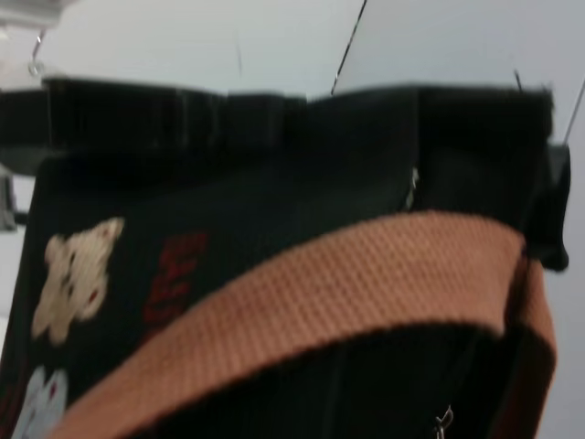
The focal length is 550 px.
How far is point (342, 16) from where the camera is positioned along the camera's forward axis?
86.0 cm

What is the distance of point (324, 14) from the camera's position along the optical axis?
843 mm

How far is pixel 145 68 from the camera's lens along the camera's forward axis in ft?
2.366

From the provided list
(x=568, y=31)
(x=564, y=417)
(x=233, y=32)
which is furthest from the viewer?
(x=233, y=32)

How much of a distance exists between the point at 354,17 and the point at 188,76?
0.291 m

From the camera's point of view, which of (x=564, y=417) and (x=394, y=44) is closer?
(x=564, y=417)

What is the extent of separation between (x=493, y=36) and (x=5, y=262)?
65.3 cm

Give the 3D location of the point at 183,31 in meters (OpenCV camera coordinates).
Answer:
(-0.152, -0.250, 0.736)

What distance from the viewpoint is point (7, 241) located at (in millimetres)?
679

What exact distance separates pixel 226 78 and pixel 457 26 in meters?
0.318

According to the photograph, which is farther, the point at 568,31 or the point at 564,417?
the point at 568,31

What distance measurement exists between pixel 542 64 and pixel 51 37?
1.837ft

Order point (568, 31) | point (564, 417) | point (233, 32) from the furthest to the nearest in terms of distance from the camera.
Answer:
1. point (233, 32)
2. point (568, 31)
3. point (564, 417)

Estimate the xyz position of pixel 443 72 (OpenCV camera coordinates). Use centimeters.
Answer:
(19.0, -19.4, 72.9)

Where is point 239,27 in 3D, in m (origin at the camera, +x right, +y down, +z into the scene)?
(-0.082, -0.269, 0.777)

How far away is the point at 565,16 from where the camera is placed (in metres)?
0.601

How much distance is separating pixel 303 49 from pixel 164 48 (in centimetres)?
21.5

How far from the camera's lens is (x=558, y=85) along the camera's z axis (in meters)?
0.586

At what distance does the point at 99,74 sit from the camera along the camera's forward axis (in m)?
0.693

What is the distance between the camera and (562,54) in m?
0.589

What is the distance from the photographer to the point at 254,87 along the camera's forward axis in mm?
809

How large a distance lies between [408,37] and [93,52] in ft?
1.389
